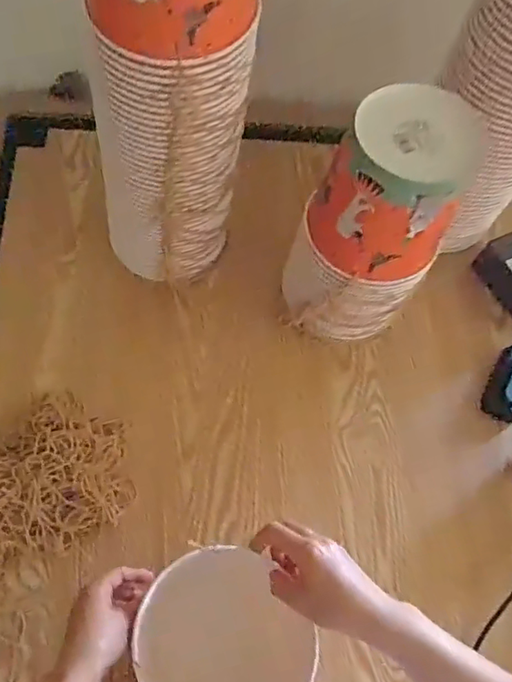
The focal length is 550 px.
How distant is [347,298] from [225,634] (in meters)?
0.417

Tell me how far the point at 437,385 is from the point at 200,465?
335mm

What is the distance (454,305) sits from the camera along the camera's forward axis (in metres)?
0.810

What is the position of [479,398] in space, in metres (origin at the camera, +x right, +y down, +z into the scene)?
(0.293, 0.083, 0.774)

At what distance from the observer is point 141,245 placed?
724 mm

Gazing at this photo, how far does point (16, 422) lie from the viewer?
63.5 centimetres

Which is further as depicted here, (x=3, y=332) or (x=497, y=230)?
(x=497, y=230)

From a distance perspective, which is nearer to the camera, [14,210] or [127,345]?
[127,345]

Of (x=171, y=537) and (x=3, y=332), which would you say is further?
(x=3, y=332)

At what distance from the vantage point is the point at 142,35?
0.500m

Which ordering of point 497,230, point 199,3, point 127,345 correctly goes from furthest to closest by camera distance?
point 497,230 → point 127,345 → point 199,3

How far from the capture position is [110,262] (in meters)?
0.772

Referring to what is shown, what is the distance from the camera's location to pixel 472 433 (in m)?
0.746

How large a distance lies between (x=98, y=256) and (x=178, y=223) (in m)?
0.164

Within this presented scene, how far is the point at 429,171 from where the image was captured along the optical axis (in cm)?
61.1

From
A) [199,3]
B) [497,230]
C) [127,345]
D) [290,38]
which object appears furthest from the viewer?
[497,230]

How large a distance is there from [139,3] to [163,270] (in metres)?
0.312

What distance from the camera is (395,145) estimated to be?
0.606 meters

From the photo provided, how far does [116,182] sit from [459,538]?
0.596 m

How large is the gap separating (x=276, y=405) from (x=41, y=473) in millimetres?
305

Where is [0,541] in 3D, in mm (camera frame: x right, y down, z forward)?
(-282, 221, 549)

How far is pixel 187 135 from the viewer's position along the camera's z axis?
0.579 meters

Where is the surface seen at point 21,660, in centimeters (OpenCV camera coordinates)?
(-25.1, 34.4, 52.0)
